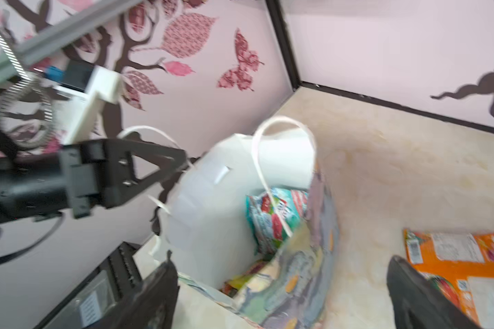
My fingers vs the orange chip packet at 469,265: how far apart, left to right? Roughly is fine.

280 mm to the right

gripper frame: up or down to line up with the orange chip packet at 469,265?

down

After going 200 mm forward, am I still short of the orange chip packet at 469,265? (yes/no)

no

